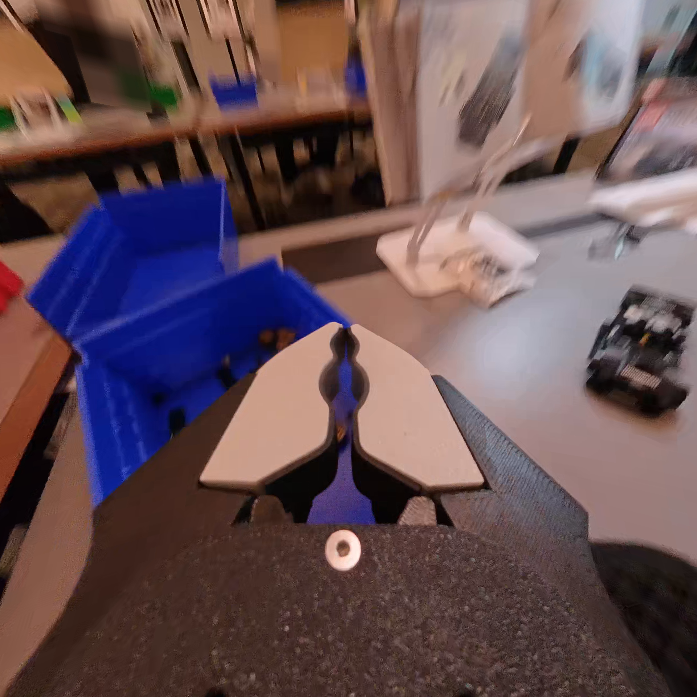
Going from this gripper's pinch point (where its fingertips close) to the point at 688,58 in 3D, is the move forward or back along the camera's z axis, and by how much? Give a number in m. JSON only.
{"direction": "forward", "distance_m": 2.175}

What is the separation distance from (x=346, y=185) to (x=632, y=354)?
2467 millimetres

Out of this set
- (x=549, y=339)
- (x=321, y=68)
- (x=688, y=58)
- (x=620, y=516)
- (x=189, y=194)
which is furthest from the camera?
(x=688, y=58)

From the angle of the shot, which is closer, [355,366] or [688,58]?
[355,366]

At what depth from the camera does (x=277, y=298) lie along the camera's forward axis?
1.222 feet

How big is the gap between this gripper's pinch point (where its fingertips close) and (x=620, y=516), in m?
0.285

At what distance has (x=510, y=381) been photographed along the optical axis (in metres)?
0.328

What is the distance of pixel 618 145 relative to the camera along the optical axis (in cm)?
55.6

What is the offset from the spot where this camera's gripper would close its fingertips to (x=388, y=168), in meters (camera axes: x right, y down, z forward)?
(0.036, -0.149, 0.114)

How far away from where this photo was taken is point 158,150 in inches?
51.89

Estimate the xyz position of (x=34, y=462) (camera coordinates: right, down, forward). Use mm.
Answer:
(-326, 118, 303)

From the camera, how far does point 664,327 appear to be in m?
0.327

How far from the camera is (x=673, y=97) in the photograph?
19.25 inches

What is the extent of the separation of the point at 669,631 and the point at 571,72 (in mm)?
478

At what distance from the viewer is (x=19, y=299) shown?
0.388 metres

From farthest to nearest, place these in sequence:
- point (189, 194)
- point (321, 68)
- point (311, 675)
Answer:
point (321, 68)
point (189, 194)
point (311, 675)

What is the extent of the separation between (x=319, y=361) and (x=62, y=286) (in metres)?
0.448

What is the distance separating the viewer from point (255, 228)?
209.3 centimetres

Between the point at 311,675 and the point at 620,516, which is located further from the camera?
the point at 620,516

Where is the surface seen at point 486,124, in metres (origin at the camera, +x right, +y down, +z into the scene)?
(0.136, -0.220, 0.287)

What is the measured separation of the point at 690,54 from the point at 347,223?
381.9 cm

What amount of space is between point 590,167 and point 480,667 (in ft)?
9.523

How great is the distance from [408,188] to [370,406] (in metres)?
0.244

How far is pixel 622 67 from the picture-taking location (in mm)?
333

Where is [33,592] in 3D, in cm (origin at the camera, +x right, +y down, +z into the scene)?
(-25.4, 19.7, 23.6)

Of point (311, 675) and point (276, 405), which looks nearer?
point (311, 675)

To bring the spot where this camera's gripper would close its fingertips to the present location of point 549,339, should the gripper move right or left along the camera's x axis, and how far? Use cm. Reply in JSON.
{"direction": "right", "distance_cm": 25.0}
